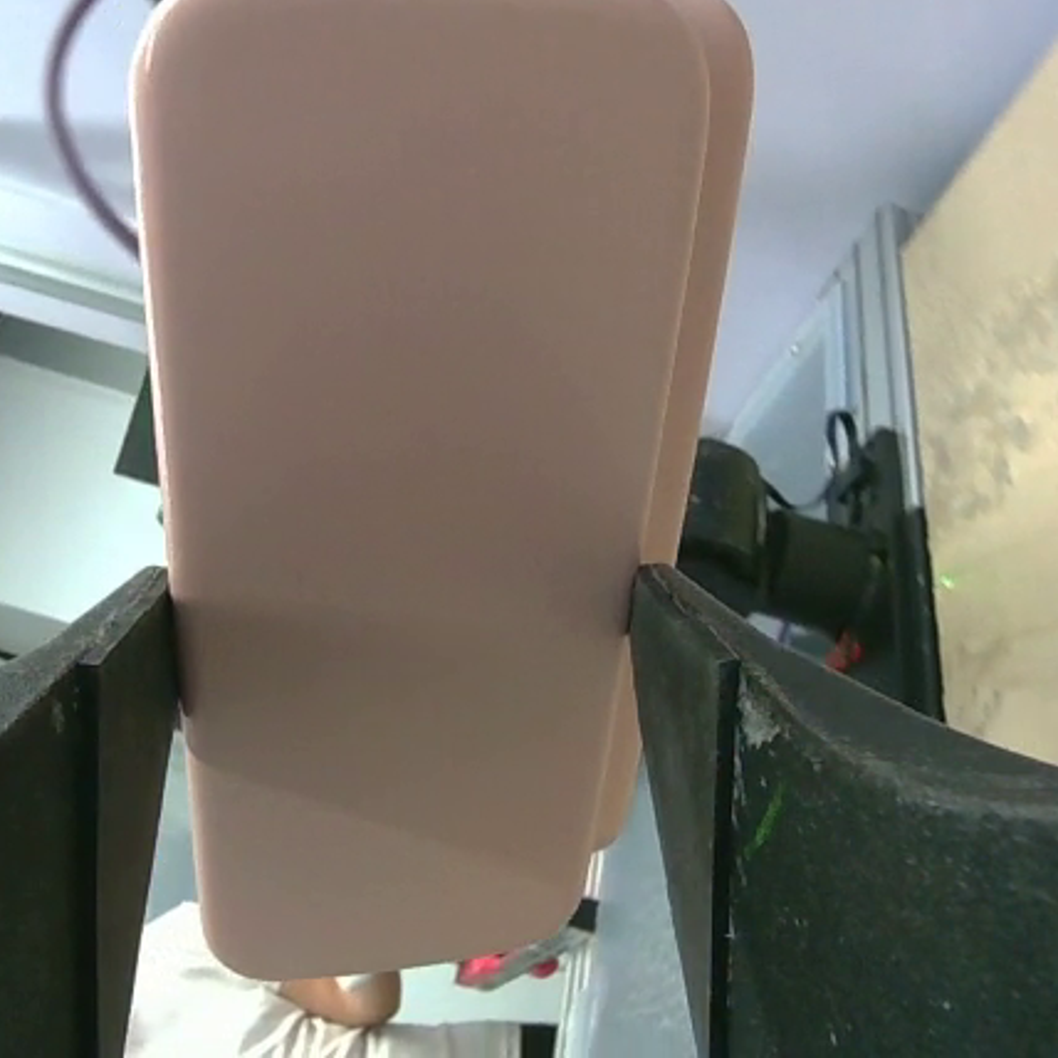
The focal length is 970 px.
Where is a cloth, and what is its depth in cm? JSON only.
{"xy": [194, 1009], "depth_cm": 105.4}
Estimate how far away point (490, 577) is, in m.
0.14
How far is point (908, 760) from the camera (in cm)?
7.4
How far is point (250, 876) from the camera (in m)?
0.15
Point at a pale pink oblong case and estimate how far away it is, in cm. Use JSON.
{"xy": [418, 174], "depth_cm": 11.3}
